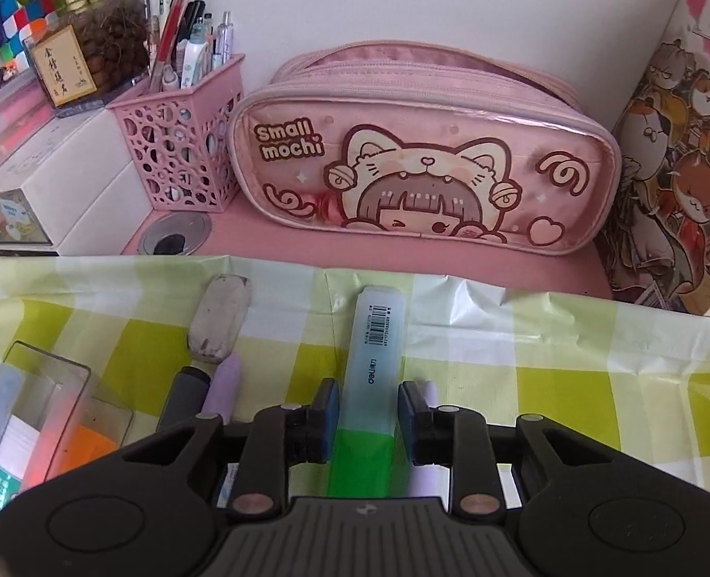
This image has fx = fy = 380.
* **the purple pen at (423, 481) depth value:** 135 mm
* **the checked cloth at (543, 354) depth value:** 180 mm
* **the surface at (271, 322) depth value:** 202 mm
* **the surface at (533, 62) depth value:** 209 mm
* **the pink pencil case at (425, 146) depth value:** 179 mm
* **the surface at (456, 376) depth value:** 177 mm
